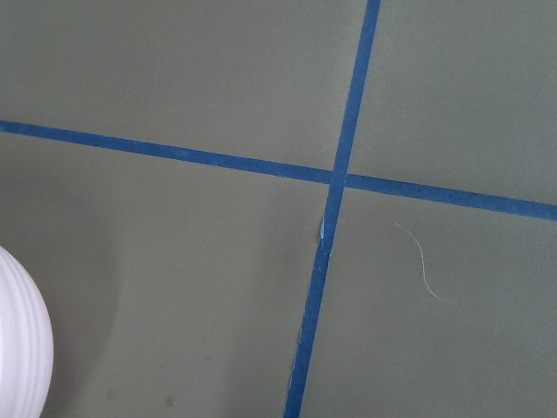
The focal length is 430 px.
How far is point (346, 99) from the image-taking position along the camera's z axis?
316mm

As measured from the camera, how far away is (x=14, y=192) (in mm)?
346

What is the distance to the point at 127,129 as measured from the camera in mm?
341

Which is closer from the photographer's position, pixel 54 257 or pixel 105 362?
pixel 105 362

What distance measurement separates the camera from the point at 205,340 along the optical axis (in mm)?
295

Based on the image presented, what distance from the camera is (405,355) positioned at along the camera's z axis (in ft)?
0.896

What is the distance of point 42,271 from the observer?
327 millimetres

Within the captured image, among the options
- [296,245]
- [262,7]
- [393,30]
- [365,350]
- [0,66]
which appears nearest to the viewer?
[365,350]

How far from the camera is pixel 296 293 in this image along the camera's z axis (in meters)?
0.292

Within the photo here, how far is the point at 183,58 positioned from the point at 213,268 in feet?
0.568

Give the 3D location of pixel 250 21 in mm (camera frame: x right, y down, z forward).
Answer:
(-22, -151, 344)

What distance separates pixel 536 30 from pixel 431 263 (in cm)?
18.5

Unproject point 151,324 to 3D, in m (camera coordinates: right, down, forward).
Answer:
(-0.091, 0.082, 0.304)

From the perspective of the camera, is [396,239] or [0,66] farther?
[0,66]

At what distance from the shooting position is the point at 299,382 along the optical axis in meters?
0.280

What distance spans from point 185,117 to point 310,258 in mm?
148

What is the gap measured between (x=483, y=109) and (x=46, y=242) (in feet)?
1.112

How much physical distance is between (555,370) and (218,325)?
0.212 meters

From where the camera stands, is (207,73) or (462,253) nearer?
(462,253)

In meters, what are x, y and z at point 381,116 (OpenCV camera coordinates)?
(0.074, -0.067, 0.309)

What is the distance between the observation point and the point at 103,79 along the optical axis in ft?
1.166

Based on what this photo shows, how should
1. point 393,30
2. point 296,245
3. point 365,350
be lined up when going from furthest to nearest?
1. point 393,30
2. point 296,245
3. point 365,350

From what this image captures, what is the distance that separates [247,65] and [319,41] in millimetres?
59
